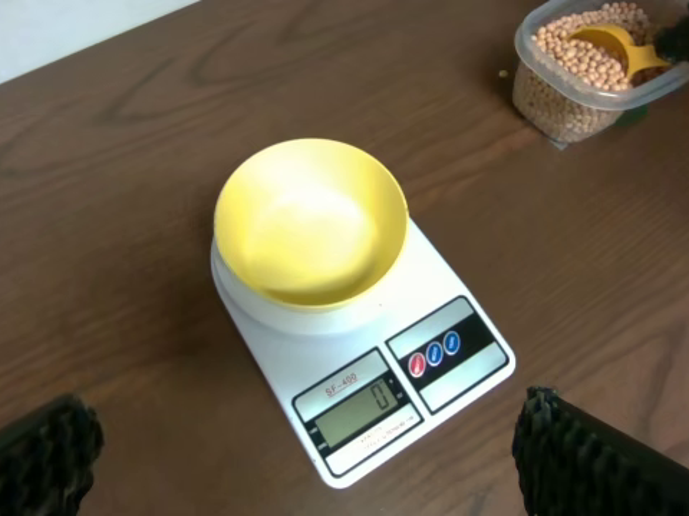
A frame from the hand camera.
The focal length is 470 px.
Find the distance between the bowl at pixel (x=309, y=222) and the camera.
a: 6.3 inches
b: 26.7 inches
c: 13.0 inches
Answer: c
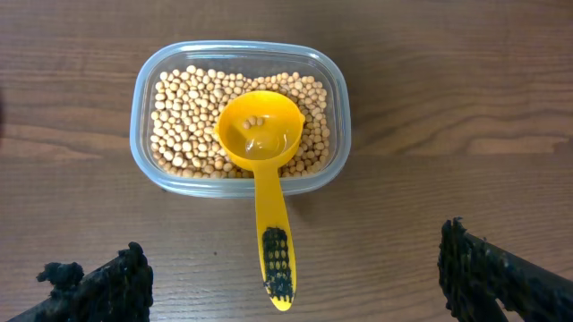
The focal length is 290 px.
Find the distance between the yellow scoop at pixel (x=260, y=134) and the camera.
a: 14.9 inches
b: 6.2 inches
c: 9.6 inches
Answer: c
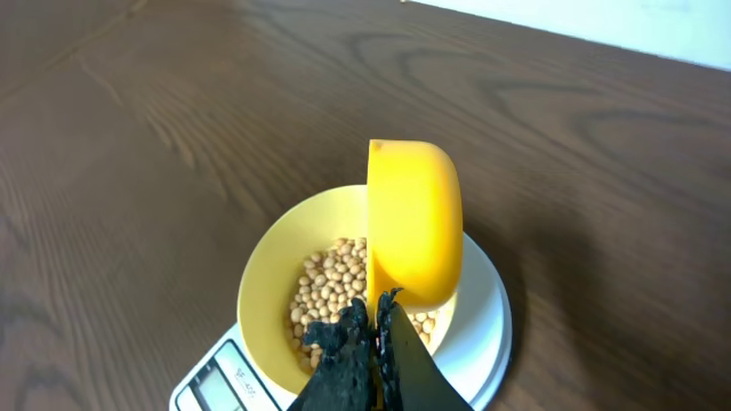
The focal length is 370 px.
Find the distance between the bowl at pixel (x=275, y=274) and the camera.
a: 4.6 inches
b: 9.0 inches
Answer: b
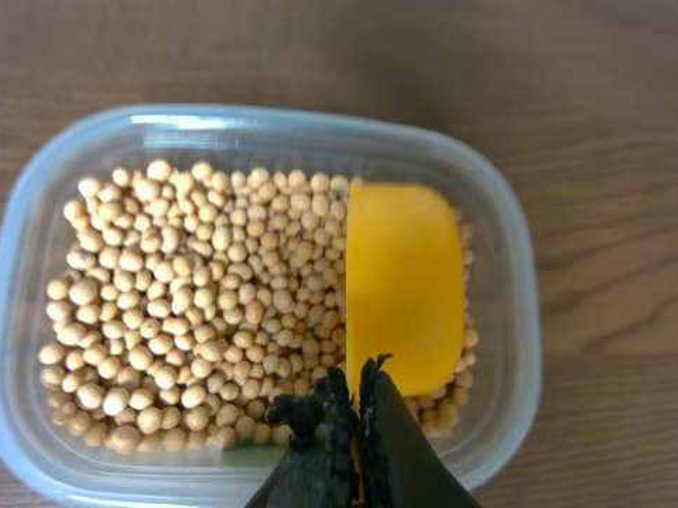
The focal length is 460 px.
Find the distance between the beans at pixel (x=178, y=311) and the camera.
a: 10.9 inches
b: 1.6 inches
c: 5.8 inches
d: 3.0 inches
Answer: c
